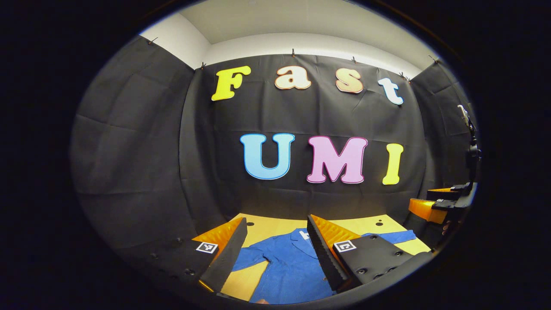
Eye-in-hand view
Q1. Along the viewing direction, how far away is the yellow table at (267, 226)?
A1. 75.5 centimetres

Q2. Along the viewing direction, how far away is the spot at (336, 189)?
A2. 77.4 centimetres

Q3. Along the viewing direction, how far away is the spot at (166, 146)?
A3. 68.3 centimetres

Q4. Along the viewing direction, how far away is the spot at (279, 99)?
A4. 78.3 centimetres

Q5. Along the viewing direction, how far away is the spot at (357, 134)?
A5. 70.0 centimetres

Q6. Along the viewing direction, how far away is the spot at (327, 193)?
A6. 78.9 centimetres

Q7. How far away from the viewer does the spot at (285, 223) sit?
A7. 78.6 centimetres

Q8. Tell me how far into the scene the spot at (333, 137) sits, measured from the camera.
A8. 73.8 centimetres

